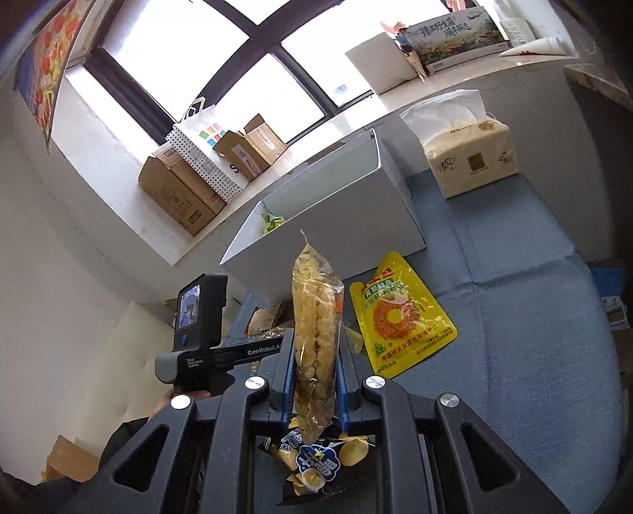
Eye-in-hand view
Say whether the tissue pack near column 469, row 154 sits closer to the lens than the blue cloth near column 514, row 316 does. Nope.
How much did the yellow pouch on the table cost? I can't tell from the photo.
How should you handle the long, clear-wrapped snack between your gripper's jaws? Grip it gently and evenly so that the food inside the wrapper doesn't get crushed.
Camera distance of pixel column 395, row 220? 263 millimetres.
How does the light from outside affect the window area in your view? The daylight is so bright that the window panes look washed out to white.
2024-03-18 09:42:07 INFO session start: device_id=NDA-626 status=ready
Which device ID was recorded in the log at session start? NDA-626
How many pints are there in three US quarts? There are six US pints in three US quarts.
